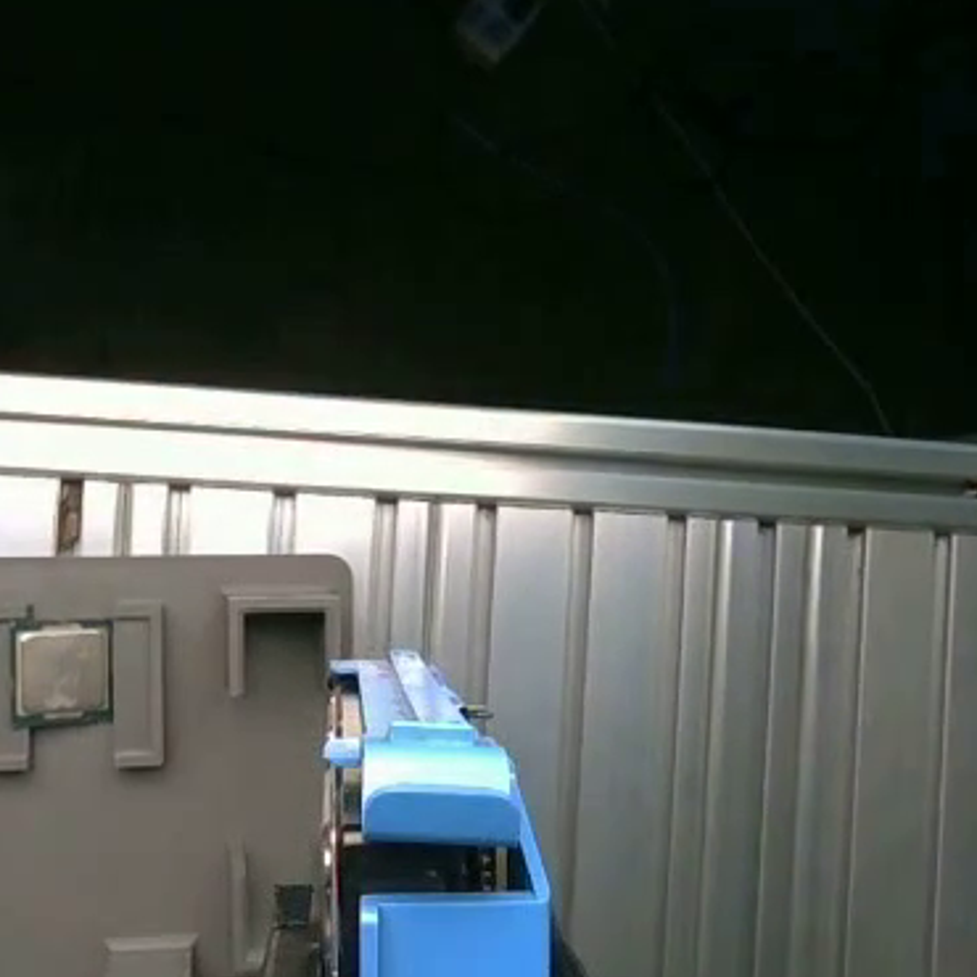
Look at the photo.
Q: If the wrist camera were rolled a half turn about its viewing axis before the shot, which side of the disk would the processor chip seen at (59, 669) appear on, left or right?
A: right
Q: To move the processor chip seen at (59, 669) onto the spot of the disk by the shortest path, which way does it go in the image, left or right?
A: right
